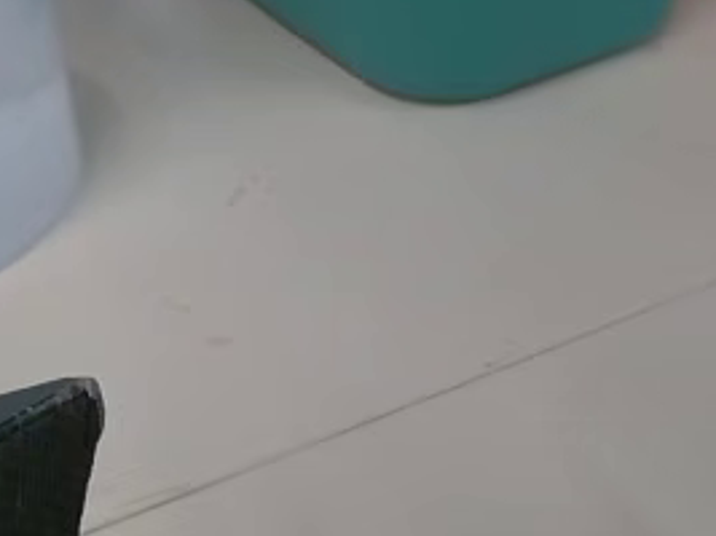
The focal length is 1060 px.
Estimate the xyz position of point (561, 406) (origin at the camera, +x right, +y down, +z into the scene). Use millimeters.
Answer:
(53, 36, 275)

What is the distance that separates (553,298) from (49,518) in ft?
0.79

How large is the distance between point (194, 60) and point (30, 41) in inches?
4.66

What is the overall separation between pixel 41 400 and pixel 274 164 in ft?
0.96

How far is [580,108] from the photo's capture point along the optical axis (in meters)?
0.40

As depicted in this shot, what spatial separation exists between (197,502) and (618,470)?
102mm

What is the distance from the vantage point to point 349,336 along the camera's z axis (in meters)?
0.30

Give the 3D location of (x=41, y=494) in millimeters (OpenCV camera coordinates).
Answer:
(-25, 18, 84)

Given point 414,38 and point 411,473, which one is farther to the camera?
point 414,38

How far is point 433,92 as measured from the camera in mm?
406

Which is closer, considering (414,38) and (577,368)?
(577,368)

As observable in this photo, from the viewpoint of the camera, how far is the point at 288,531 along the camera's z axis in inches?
9.57

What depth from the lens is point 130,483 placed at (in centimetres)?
25.7

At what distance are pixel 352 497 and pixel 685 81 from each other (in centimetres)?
24.1

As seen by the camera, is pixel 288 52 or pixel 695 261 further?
pixel 288 52

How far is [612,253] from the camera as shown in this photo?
12.90 inches

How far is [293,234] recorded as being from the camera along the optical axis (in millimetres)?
343

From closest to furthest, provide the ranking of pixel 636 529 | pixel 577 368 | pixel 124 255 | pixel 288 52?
pixel 636 529 < pixel 577 368 < pixel 124 255 < pixel 288 52

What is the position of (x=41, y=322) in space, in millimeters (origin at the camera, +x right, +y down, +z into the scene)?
(-93, 16, 311)

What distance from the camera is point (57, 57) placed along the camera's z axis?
34.5cm

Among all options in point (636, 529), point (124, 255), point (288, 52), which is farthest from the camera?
point (288, 52)

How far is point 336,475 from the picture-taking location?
0.26 m

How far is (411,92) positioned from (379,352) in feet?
0.48
